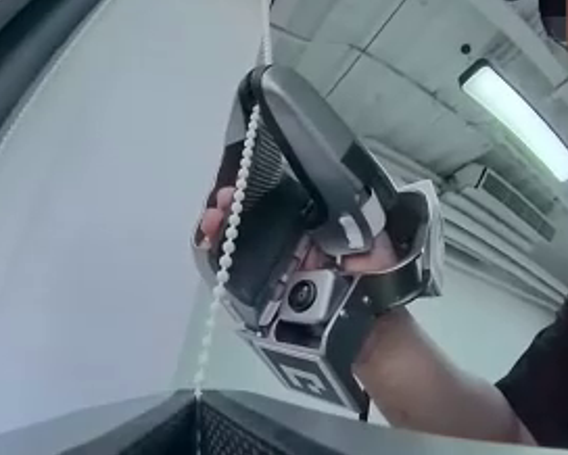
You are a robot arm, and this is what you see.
Q1. Camera-to-pixel (282,170) range?
A1. 210 millimeters or so.

Q2. So how far away from us is pixel (49,238) in this picture?
A2. Pixel (49,238) sits about 207 millimeters away.

Q3. Tell me which of pixel (389,11) and pixel (268,216) sits nearer to the lens.
A3. Pixel (268,216) is nearer the lens.

Q4. Tell me the distance from the viewpoint to pixel (280,259).
A4. Looks like 202 millimeters.

Q5. Depth reading at pixel (55,211)?
A5. About 217 millimeters.

Q6. I'd like the distance from the camera to pixel (245,259).
A6. It's 191 millimeters away.

